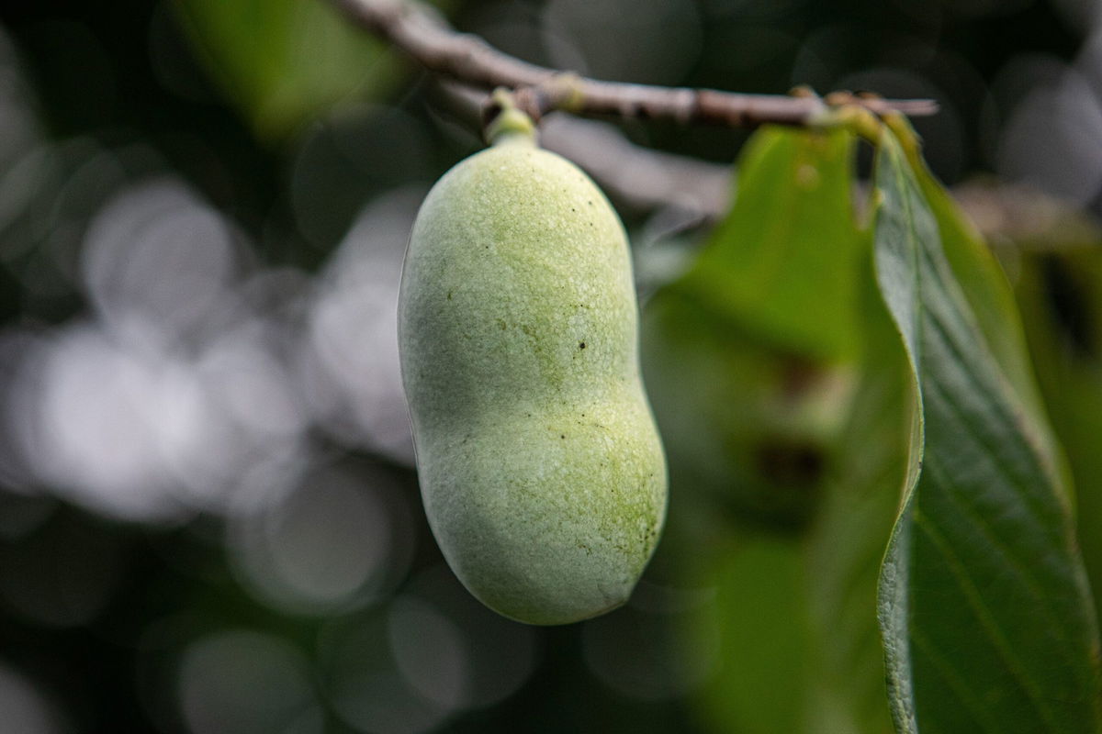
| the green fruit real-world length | 10.3cm |
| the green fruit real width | 4.6cm |
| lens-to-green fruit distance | 28.4cm |
